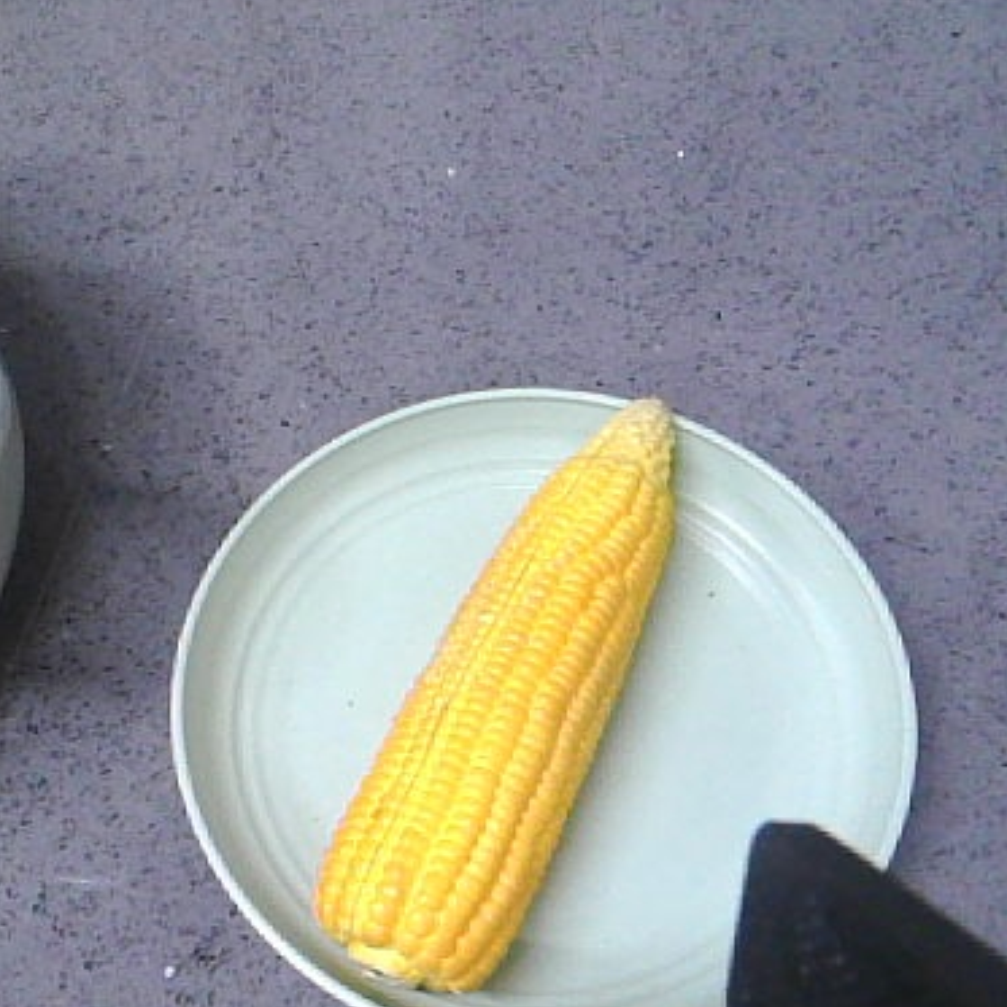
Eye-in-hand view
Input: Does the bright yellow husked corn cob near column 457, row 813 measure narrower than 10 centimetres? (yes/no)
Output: Yes
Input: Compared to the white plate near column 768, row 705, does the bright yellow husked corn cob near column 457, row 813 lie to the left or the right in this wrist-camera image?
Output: left
